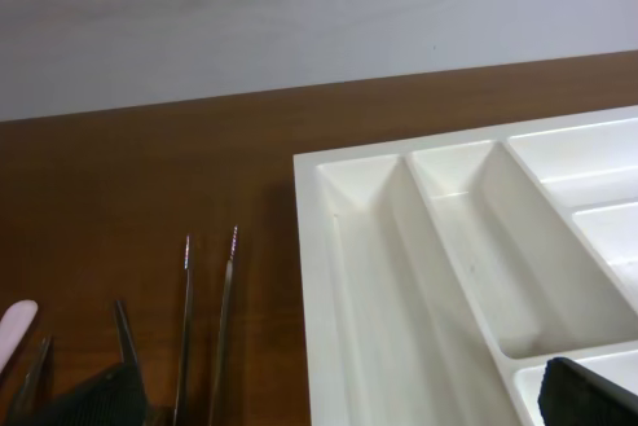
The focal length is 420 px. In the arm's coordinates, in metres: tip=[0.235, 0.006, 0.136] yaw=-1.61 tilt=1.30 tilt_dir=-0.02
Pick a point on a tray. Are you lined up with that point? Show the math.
Tray: at (518, 244)
Where the gripper would land if lowered straight down: below the picture
Error right in the picture ≈ 0.121 m
Error up in the picture ≈ 0.188 m
Picture right, in the arm's axes = (cos(yaw), sin(yaw)) = (cos(-1.61), sin(-1.61)) = (-0.039, -0.999)
Picture up, in the arm's axes = (-sin(yaw), cos(yaw)) = (0.999, -0.039)
Move = error right · picture right + error up · picture up = 0.121 · (-0.039, -0.999) + 0.188 · (0.999, -0.039) = (0.183, -0.128) m
New position = tip + move = (0.235, 0.006) + (0.183, -0.128) = (0.418, -0.122) m
Length of the move = √(0.183² + (-0.128)²) = 0.223 m
Lined up (within 0.02 m)? 0.223 ≥ 0.02, so no
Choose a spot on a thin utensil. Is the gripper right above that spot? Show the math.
Thin utensil: at (233, 246)
Where the gripper would land if lowered straight down: below the picture
Error right in the picture ≈ -0.106 m
Error up in the picture ≈ 0.207 m
Picture right, in the arm's axes = (cos(yaw), sin(yaw)) = (cos(-1.61), sin(-1.61)) = (-0.039, -0.999)
Picture up, in the arm's axes = (-sin(yaw), cos(yaw)) = (0.999, -0.039)
Move = error right · picture right + error up · picture up = -0.106 · (-0.039, -0.999) + 0.207 · (0.999, -0.039) = (0.211, 0.098) m
New position = tip + move = (0.235, 0.006) + (0.211, 0.098) = (0.446, 0.104) m
Length of the move = √(0.211² + 0.098²) = 0.233 m
Lined up (within 0.02 m)? 0.233 ≥ 0.02, so no
